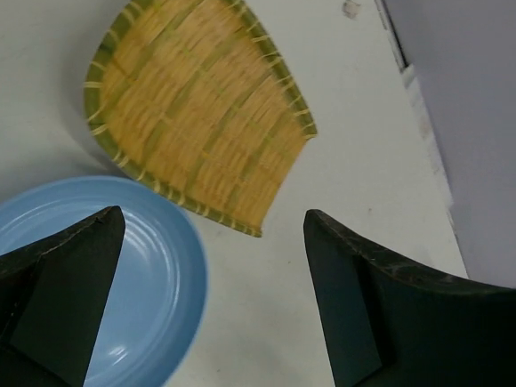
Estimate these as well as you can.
Work out how far left or right the squarish woven bamboo plate near [200, 93] is from the claw. [centimetres] -> left 1.6
how much further forward from the jaw tips to the light blue plate near [134, 290]
[centimetres] -> 2.7
Would you say the light blue plate near [134, 290] is left or right of the gripper? -> left
How far ahead of the fingertips, in the direction they point, is the squarish woven bamboo plate near [200, 93]? [centimetres] -> 15.9
